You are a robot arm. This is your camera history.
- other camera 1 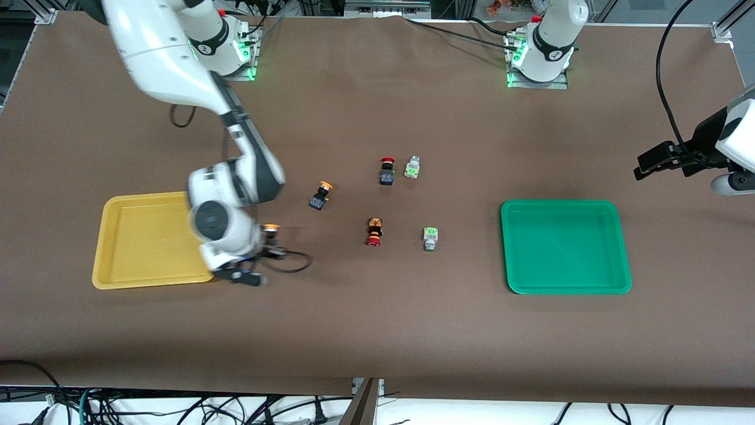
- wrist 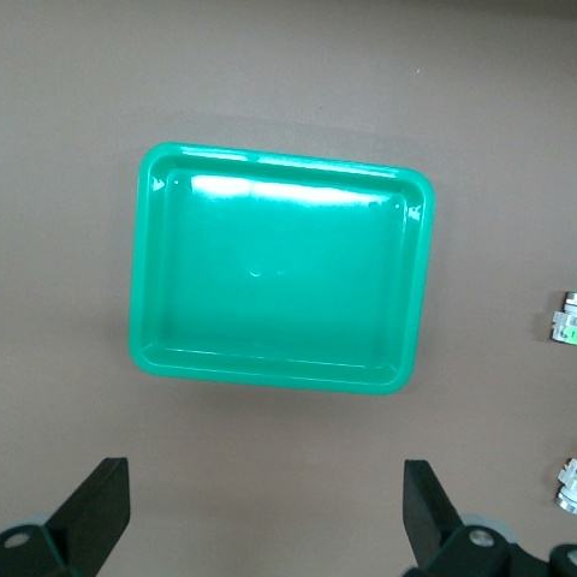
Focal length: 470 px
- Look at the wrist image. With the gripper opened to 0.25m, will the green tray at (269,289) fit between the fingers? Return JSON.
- {"estimate": false}
